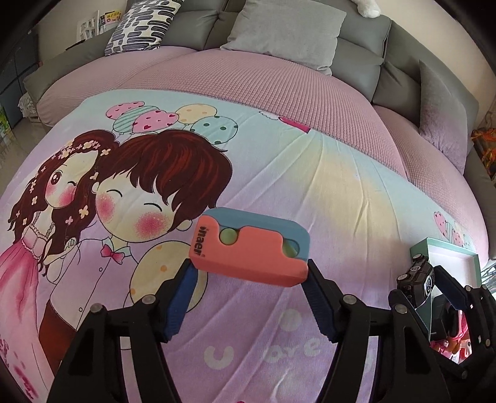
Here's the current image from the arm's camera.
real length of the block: 3 inches.
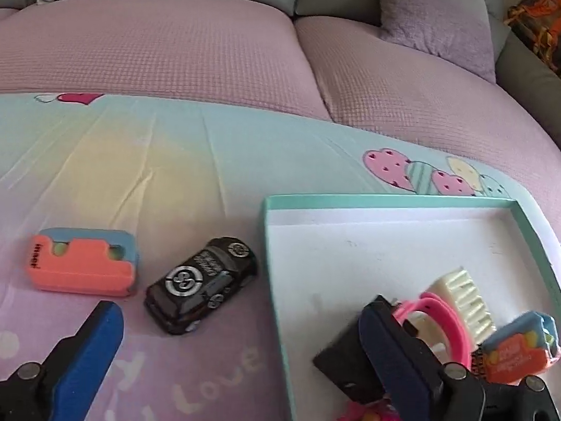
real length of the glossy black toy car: 3 inches.
